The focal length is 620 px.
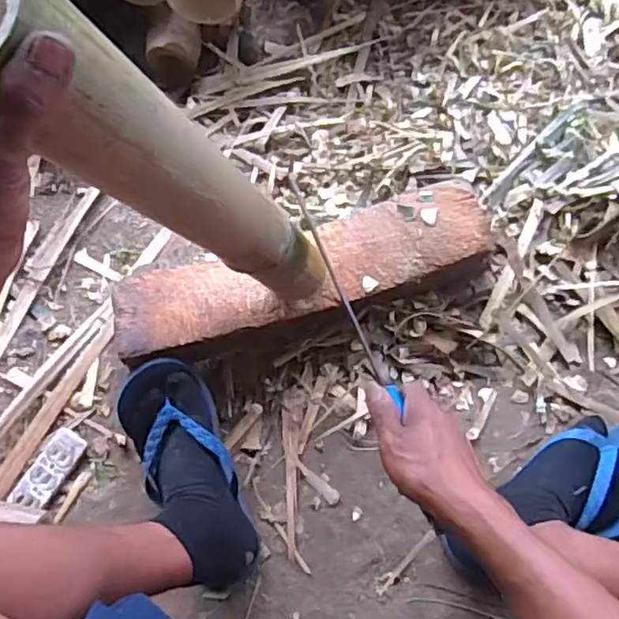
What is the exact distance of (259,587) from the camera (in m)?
0.692

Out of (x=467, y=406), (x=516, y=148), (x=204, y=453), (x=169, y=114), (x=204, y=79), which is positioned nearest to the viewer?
(x=169, y=114)

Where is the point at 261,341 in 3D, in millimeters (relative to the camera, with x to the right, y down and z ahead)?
(-61, 41, 784)

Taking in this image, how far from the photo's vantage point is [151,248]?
876 mm

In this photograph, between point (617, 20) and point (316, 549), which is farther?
point (617, 20)

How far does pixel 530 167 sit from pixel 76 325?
2.152ft

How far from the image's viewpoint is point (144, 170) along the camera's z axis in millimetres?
360

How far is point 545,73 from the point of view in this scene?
3.162 feet

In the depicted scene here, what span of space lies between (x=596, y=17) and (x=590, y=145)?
1.054 ft

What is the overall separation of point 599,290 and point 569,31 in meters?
0.482

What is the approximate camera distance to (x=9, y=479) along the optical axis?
0.762m

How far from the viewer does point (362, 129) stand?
91.0 centimetres

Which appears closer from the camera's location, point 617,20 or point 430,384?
point 430,384

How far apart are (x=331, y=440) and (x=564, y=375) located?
0.973 feet

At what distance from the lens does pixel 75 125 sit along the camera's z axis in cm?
30.2

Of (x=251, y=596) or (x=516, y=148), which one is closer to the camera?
(x=251, y=596)

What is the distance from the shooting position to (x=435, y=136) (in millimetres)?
891

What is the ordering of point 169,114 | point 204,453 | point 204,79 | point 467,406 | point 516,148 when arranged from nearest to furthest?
point 169,114 → point 204,453 → point 467,406 → point 516,148 → point 204,79

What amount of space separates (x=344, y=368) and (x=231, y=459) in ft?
0.571

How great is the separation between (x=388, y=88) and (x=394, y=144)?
13.2 centimetres

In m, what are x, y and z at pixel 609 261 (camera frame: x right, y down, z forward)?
(0.397, -0.063, 0.818)

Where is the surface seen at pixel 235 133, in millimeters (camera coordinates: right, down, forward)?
(-112, -268, 941)

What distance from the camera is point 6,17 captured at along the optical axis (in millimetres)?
248
